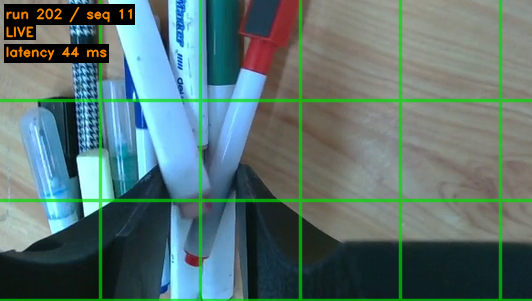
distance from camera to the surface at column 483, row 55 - 5.2 inches.
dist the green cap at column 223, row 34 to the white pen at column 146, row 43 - 1.0 inches.
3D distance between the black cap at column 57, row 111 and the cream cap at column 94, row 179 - 1.3 inches.
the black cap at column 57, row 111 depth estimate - 5.8 inches.
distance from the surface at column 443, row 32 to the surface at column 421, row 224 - 2.6 inches.
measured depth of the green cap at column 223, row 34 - 5.1 inches.
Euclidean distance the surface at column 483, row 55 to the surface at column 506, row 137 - 1.1 inches.
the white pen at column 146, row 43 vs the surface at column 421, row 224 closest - The white pen at column 146, row 43.
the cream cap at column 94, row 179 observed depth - 5.7 inches.
